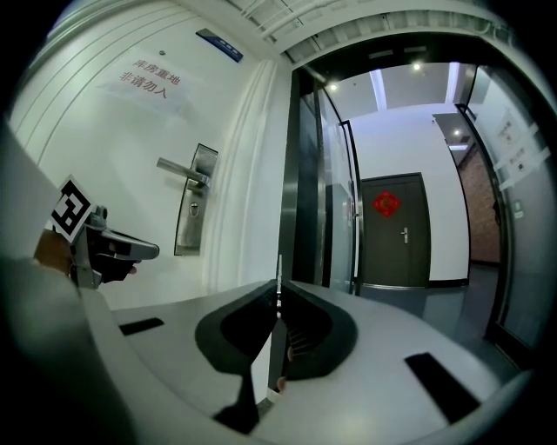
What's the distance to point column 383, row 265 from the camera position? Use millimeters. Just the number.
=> 2040
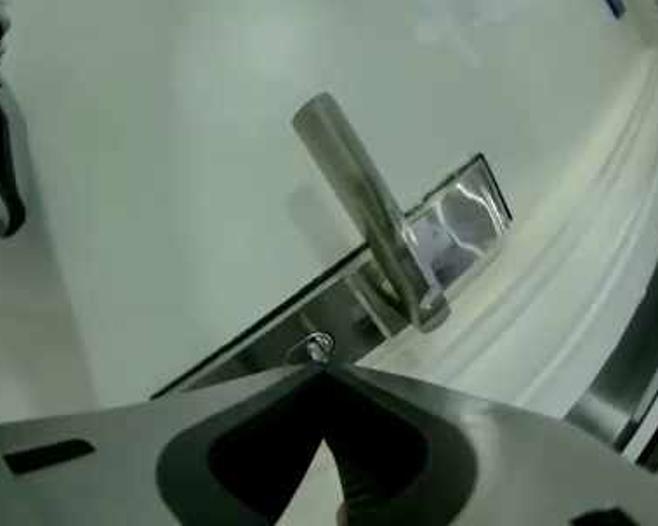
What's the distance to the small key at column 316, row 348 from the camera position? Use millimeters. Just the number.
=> 179
